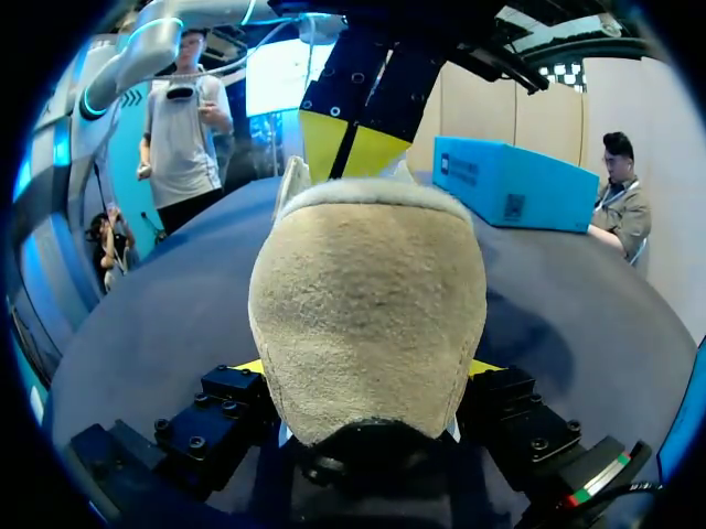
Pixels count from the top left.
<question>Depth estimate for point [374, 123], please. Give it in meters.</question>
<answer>Maybe 0.070m.</answer>
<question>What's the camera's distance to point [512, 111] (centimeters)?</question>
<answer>About 160.3cm.</answer>
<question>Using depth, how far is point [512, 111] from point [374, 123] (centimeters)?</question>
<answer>Somewhere around 263.5cm.</answer>
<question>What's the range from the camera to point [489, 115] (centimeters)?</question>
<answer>Approximately 167.8cm.</answer>
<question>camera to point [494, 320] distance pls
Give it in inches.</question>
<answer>Point [494, 320] sits about 6.7in away.</answer>
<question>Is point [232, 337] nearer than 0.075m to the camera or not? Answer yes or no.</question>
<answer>No.</answer>
